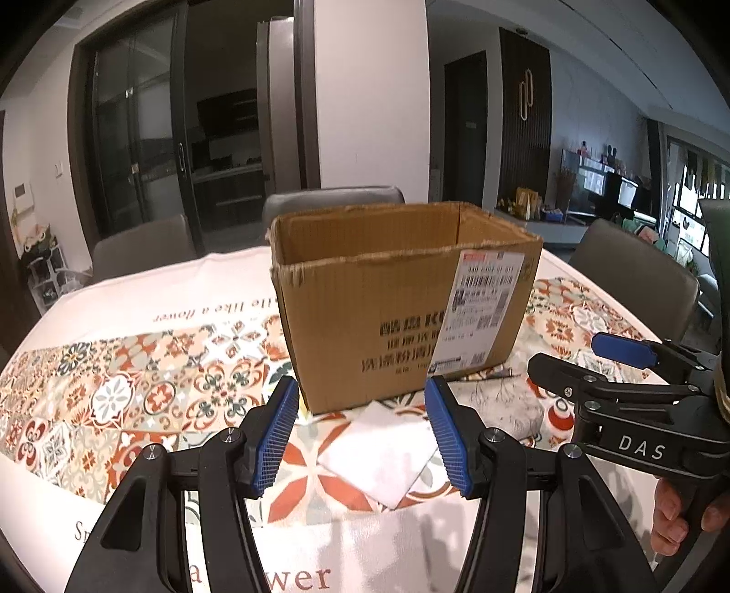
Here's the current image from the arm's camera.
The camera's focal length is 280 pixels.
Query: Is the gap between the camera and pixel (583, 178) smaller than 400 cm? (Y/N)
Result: Y.
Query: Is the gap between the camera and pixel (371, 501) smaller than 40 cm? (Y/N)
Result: Y.
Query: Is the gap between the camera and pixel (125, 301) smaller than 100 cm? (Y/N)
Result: Y.
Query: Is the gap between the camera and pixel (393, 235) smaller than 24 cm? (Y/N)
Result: N.
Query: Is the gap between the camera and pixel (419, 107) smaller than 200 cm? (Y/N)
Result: Y.
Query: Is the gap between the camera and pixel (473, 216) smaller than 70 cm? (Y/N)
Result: Y.
